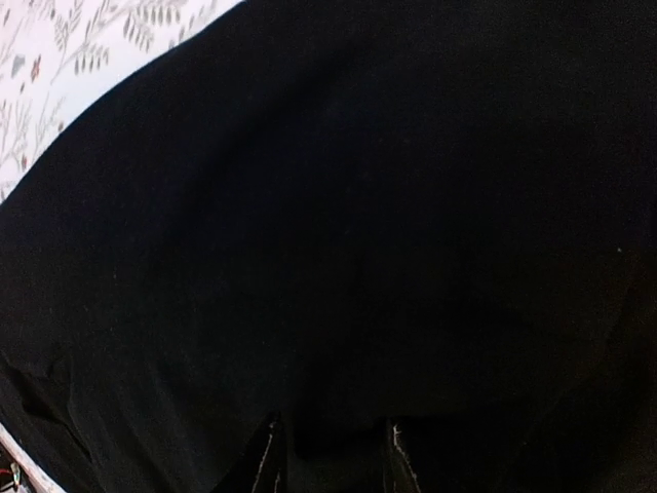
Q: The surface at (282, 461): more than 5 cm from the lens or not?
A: Yep.
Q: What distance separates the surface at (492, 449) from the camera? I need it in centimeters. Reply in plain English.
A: The surface at (492, 449) sits 7.3 cm from the camera.
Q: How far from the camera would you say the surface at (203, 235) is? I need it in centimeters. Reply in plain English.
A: The surface at (203, 235) lies at roughly 10.1 cm from the camera.
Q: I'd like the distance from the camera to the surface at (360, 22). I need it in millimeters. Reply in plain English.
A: Measured from the camera, the surface at (360, 22) is 80 mm away.
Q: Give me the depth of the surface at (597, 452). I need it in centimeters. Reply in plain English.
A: The surface at (597, 452) is at a depth of 6.3 cm.
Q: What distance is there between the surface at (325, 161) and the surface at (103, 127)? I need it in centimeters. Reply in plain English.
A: The straight-line distance between the surface at (325, 161) and the surface at (103, 127) is 10.2 cm.
